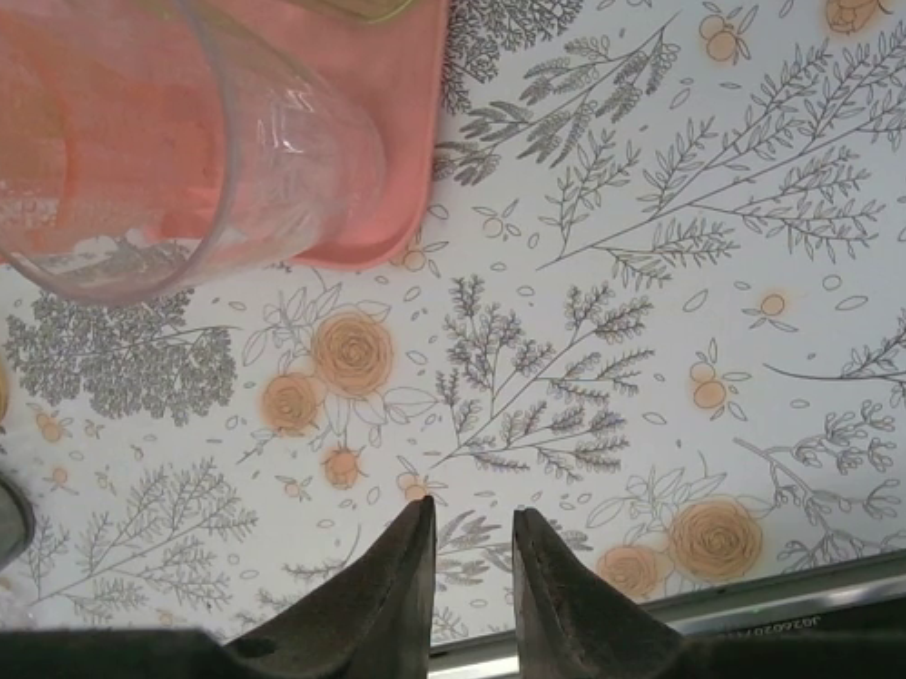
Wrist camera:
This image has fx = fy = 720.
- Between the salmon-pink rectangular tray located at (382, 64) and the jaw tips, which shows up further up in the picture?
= the salmon-pink rectangular tray located at (382, 64)
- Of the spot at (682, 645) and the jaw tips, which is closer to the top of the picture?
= the jaw tips
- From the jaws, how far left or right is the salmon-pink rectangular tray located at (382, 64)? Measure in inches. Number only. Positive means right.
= -1.5
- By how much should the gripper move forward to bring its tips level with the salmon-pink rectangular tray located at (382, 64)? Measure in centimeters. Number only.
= 21.2
